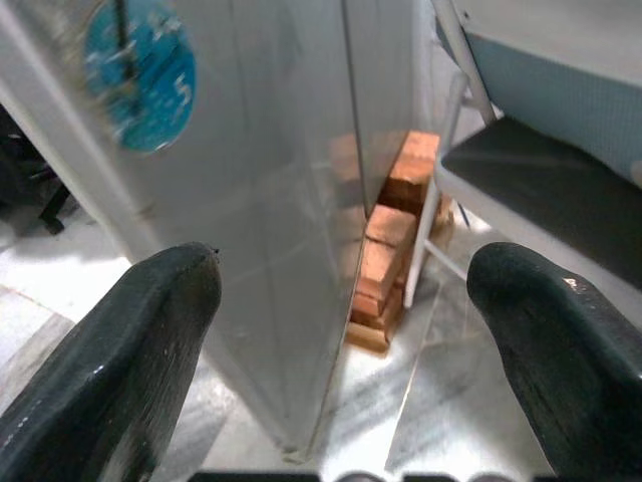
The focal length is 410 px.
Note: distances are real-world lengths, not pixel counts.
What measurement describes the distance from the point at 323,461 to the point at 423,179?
0.60 m

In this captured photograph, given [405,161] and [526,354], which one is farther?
[405,161]

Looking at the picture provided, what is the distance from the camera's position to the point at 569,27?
0.37 meters

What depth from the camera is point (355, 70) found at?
61.3cm

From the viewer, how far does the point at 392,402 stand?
31.58 inches

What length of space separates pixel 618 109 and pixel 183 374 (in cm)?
50.0

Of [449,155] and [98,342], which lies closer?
[98,342]

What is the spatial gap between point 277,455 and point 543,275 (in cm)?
80.7

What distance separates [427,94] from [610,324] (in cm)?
103.3

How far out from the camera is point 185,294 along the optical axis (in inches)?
3.11

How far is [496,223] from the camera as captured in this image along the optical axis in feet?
1.85

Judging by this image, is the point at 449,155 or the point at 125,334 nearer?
the point at 125,334

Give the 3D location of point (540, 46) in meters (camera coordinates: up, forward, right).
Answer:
(0.204, 0.424, 0.229)

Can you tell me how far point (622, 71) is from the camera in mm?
368

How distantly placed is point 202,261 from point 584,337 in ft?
0.24

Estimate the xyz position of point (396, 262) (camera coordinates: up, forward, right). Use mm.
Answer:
(-43, 829, 151)

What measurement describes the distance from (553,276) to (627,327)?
0.01 meters

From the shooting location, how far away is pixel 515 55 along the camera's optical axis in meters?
0.47

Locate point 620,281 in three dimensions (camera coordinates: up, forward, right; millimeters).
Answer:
(-44, 444, 328)

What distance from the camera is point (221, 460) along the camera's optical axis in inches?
30.67

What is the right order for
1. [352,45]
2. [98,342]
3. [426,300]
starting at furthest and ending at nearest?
[426,300] > [352,45] > [98,342]

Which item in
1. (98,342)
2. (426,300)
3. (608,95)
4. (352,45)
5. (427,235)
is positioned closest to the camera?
(98,342)

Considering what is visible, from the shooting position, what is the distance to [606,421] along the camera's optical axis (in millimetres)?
60
